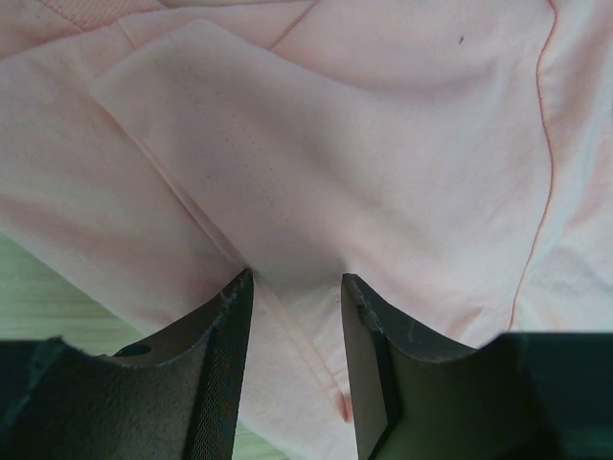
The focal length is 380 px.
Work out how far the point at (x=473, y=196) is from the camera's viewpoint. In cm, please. 17.9 centimeters
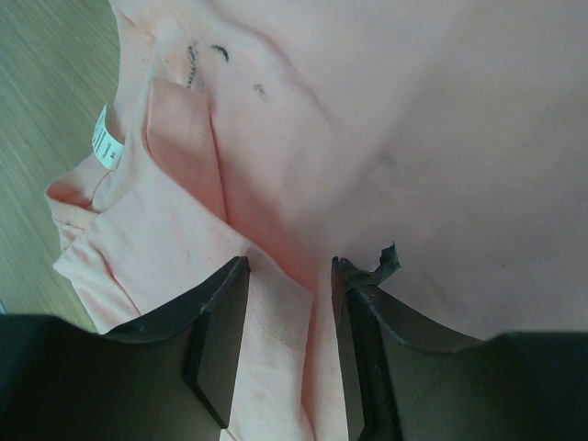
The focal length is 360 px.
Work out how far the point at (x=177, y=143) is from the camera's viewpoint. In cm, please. 18.1 centimeters
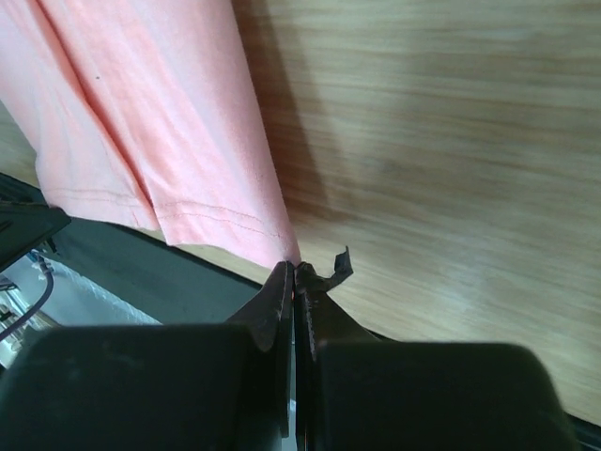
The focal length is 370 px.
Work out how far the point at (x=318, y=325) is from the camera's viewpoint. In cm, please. 8.3 centimeters
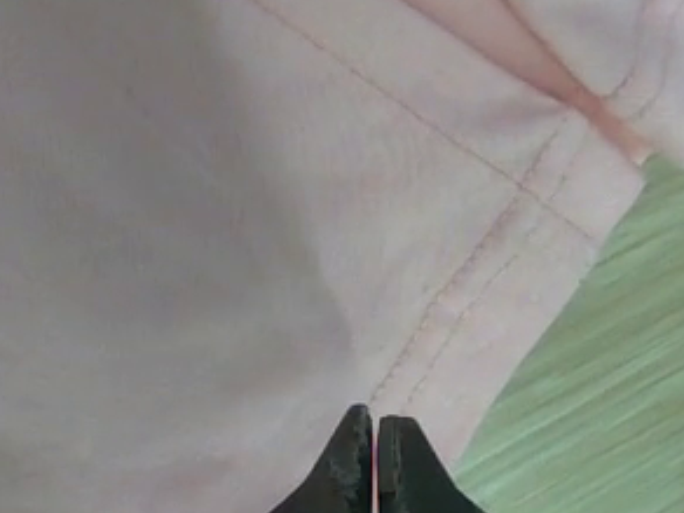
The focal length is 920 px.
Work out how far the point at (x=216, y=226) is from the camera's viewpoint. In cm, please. 15.7 centimeters
